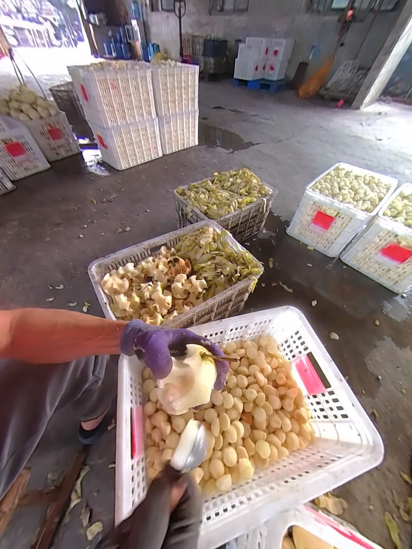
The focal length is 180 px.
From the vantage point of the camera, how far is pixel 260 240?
119.5 centimetres

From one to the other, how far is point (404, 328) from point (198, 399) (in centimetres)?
117.2

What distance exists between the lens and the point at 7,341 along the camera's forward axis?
0.272 metres

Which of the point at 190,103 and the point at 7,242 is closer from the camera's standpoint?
the point at 7,242

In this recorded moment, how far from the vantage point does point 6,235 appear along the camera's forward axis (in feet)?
3.632

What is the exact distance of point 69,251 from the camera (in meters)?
1.036

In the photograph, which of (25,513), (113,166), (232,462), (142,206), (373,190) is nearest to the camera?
(232,462)

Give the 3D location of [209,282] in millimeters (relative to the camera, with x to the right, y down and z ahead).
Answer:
(11, 30, 673)

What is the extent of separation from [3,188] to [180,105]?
1617 millimetres

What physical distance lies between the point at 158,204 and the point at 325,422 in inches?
56.55

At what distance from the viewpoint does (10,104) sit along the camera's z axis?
1581 mm

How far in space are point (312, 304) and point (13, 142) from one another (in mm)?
2468

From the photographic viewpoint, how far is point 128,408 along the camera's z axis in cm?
41.3

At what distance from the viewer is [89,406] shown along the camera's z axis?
0.474 metres

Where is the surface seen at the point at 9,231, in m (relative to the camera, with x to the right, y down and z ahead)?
(-1.206, -0.262, 1.132)

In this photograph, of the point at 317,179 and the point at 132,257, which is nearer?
the point at 132,257

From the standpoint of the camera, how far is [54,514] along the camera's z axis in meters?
0.475

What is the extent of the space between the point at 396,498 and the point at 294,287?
0.737 m

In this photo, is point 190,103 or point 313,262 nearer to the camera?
point 313,262

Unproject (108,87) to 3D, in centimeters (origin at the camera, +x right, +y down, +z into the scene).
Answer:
(-68.5, -131.5, 129.2)

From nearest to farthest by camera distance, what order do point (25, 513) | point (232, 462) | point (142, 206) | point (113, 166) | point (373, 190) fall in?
point (232, 462) < point (25, 513) < point (373, 190) < point (142, 206) < point (113, 166)

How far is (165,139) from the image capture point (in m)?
1.731

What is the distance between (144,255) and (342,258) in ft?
3.657
